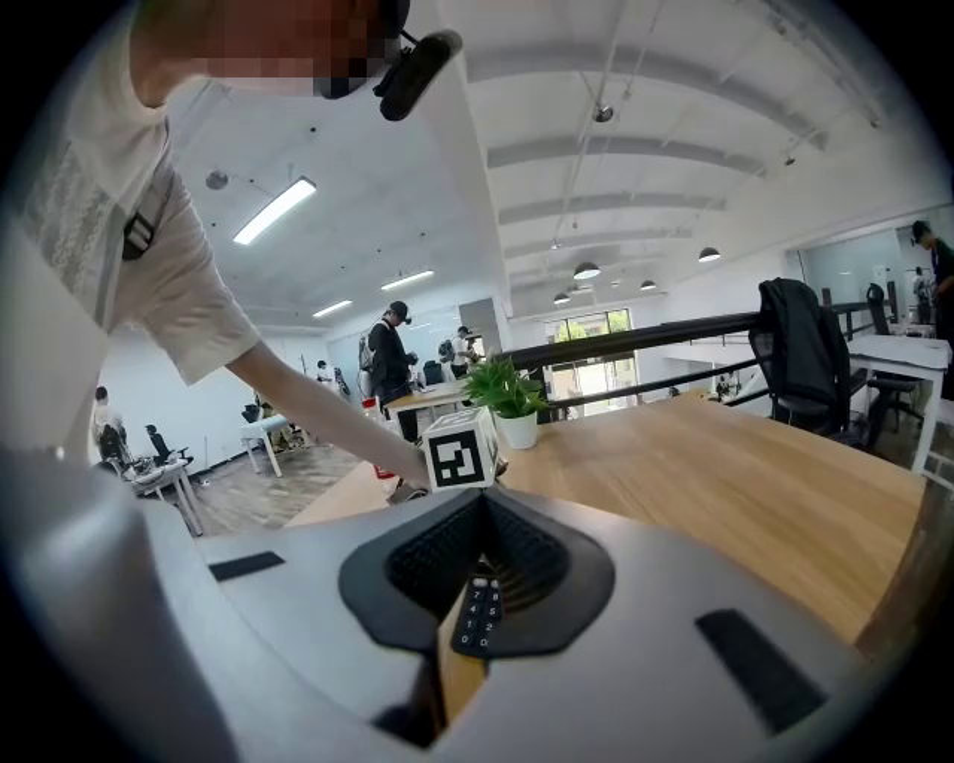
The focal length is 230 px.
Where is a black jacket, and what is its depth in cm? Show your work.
Location: (389, 370)
Endpoints: (386, 323), (392, 387)
Size in the image = √((392 - 386)² + (387 - 323)²) = 64 px
Physical size ≈ 70.7 cm
Distance = focal length × physical size / size in the image = 230 × 70.7 / 64 = 254.1 cm
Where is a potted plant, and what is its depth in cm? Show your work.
Location: (495, 385)
Endpoints: (483, 364), (536, 429)
Size in the image = √((536 - 483)² + (429 - 364)²) = 84 px
Physical size ≈ 22.6 cm
Distance = focal length × physical size / size in the image = 230 × 22.6 / 84 = 61.9 cm
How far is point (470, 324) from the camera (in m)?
5.709
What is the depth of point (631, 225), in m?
4.358
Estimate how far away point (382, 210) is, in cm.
312.3
